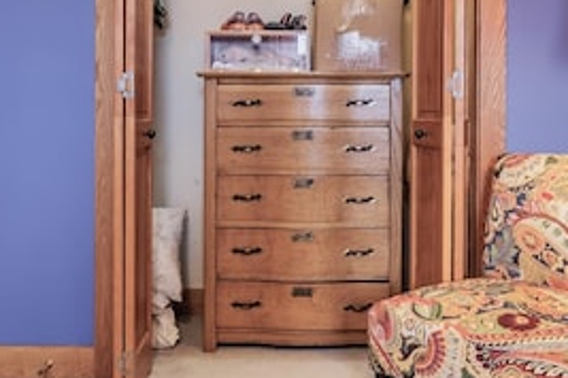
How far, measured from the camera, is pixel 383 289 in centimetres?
257

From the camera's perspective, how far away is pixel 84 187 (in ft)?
7.53

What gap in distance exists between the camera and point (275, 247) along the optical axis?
2.58 metres

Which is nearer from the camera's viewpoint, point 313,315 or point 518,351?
point 518,351

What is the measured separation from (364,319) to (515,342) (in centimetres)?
119

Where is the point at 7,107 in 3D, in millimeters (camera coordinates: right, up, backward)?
(-1001, 308, -2272)

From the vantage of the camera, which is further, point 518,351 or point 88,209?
point 88,209

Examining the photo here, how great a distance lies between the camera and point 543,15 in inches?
81.8

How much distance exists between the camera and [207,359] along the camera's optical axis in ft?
8.37

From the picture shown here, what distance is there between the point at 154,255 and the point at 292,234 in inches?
24.7

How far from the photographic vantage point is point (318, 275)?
2579 millimetres

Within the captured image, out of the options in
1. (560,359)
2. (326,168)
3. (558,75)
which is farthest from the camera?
(326,168)

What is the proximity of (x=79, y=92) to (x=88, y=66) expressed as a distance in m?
0.10

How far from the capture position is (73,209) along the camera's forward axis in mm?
2310

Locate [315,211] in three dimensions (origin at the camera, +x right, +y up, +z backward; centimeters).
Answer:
(14, -8, -256)

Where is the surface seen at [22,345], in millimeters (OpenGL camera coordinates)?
(-935, -545, -2373)

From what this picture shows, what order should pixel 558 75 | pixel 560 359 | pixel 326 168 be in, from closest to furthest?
pixel 560 359 → pixel 558 75 → pixel 326 168

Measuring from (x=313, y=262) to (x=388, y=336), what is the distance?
93 centimetres

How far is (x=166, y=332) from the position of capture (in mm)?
2683

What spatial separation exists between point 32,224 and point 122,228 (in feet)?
1.63

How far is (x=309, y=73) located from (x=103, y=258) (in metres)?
1.04

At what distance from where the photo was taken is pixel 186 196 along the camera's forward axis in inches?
125
